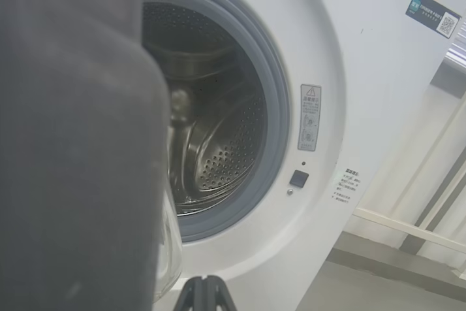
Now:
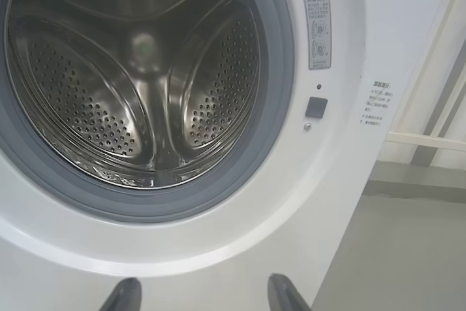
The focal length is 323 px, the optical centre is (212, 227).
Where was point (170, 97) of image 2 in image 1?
[190, 144]
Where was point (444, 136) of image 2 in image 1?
[432, 230]
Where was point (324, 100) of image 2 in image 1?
[306, 175]
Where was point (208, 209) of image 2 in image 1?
[198, 240]
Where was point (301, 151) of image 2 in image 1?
[282, 210]
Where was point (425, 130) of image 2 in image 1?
[416, 222]
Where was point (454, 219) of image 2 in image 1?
[430, 308]
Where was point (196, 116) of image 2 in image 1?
[209, 164]
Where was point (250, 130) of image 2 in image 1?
[244, 185]
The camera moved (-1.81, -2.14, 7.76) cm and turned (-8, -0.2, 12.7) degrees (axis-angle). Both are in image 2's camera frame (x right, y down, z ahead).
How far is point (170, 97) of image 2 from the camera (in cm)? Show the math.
Same point in image 1: (190, 144)
Lens distortion: small
Corrected for the turn = (190, 144) rotated by (8, 0.2, -12.7) degrees = (166, 101)
Disparity in x = 166 − 170 = -4 px, too small to triangulate
Estimated depth ≈ 63.0 cm
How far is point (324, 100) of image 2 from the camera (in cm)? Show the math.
Same point in image 1: (306, 175)
Lens distortion: small
Corrected for the turn = (306, 175) rotated by (8, 0.2, -12.7) degrees = (291, 107)
Disparity in x = 291 − 324 = -33 px
Pixels from centre = 291 − 212 = 79 px
Depth = (focal length × move right − pixels from centre × move ahead) ÷ disparity = (323 × (-1.81) − 79 × 7.76) ÷ (-33) = (-584.63 − 613.04) ÷ (-33) = -1197.67 ÷ (-33) = 36.3 cm
